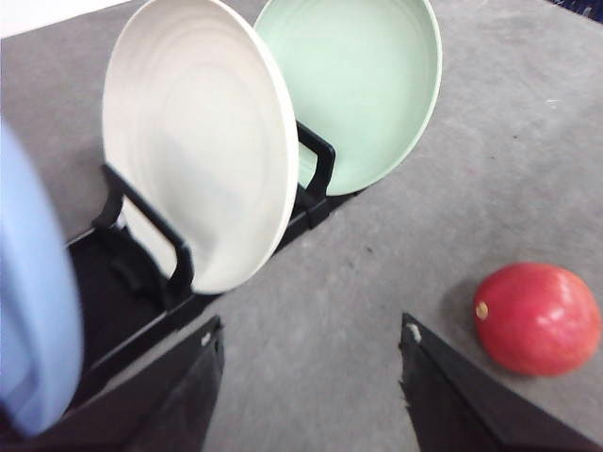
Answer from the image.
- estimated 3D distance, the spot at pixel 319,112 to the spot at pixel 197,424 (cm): 35.9
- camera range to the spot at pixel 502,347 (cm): 30.0
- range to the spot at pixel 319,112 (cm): 42.1
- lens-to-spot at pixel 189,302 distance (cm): 32.9
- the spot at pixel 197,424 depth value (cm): 10.0
